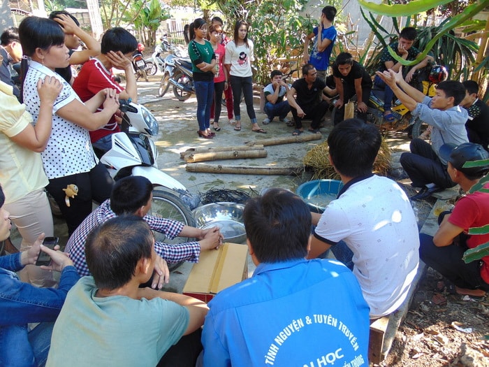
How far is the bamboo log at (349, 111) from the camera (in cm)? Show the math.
Endpoints: (350, 101), (348, 118)
True size ≈ 23.8 cm
Size in pixels = sqrt((350 - 348)^2 + (118 - 101)^2) = 17 px
Focal length ≈ 350 px
Distance from the camera = focal length * true size / size in pixels = 350 * 23.8 / 17 = 490.0 cm
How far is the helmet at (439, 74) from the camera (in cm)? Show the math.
Endpoints: (428, 75), (448, 75)
True size ≈ 28.5 cm
Size in pixels = 448 - 428 = 20 px
Distance from the camera = focal length * true size / size in pixels = 350 * 28.5 / 20 = 498.8 cm
